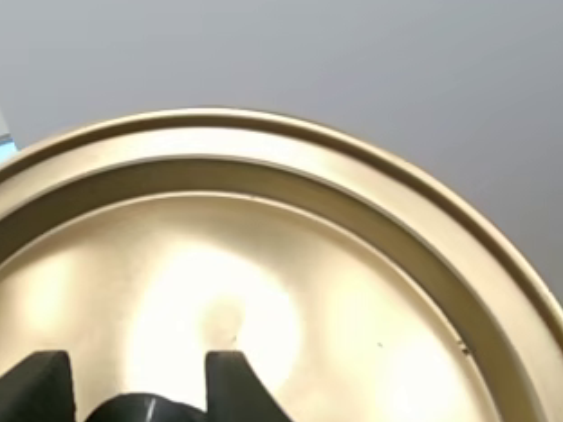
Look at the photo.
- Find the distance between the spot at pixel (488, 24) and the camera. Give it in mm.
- Around 595 millimetres.
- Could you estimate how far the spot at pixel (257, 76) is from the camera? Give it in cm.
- I'd estimate 65.8 centimetres.
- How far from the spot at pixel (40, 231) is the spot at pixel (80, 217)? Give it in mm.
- Approximately 10 millimetres.
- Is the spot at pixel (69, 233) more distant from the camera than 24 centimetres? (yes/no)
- no
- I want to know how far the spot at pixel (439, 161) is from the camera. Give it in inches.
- Roughly 25.0 inches.
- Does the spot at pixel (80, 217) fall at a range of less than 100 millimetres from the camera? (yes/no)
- no
